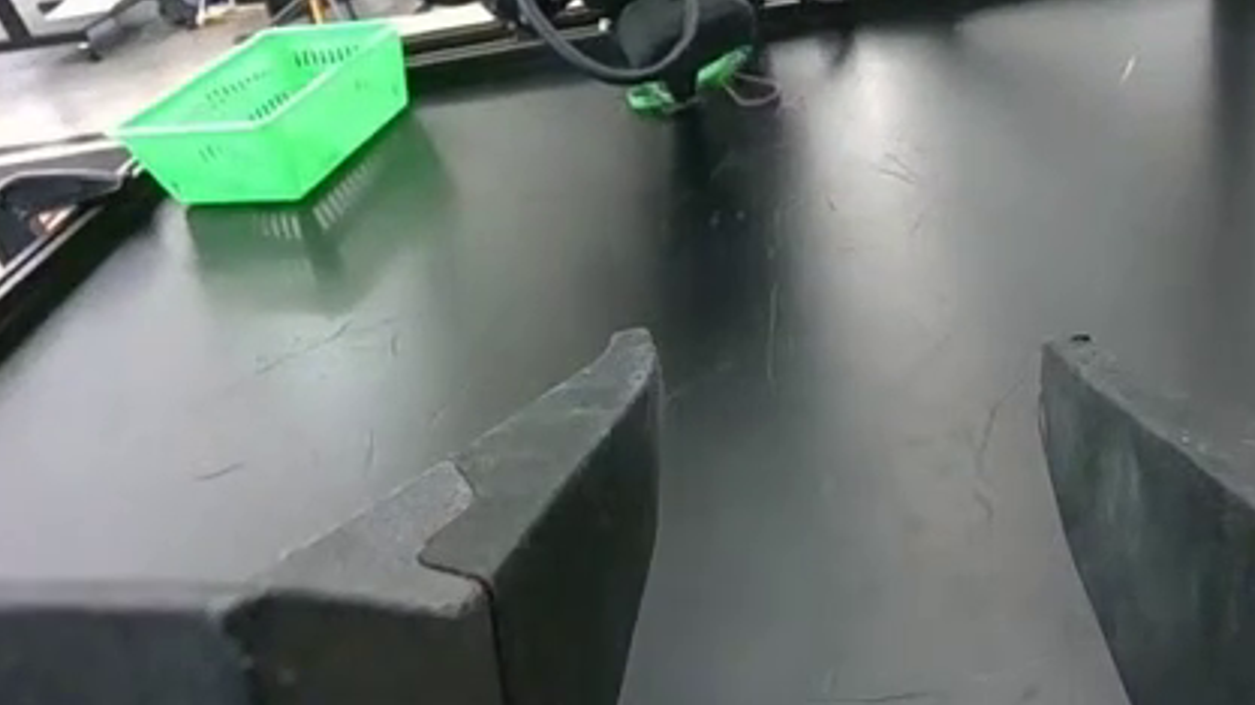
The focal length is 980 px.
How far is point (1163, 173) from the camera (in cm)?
44.8
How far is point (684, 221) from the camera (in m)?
0.478
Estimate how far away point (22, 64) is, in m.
3.799
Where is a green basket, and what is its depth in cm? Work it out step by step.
Location: (260, 125)
Edge pixels: (169, 189), (399, 36)
Span in the image = sqrt((399 - 169)**2 + (189 - 36)**2) = 276 px
Actual span ~ 16.1 cm
Distance from the camera = focal length * actual span / span in the image = 980 * 16.1 / 276 = 57.2 cm
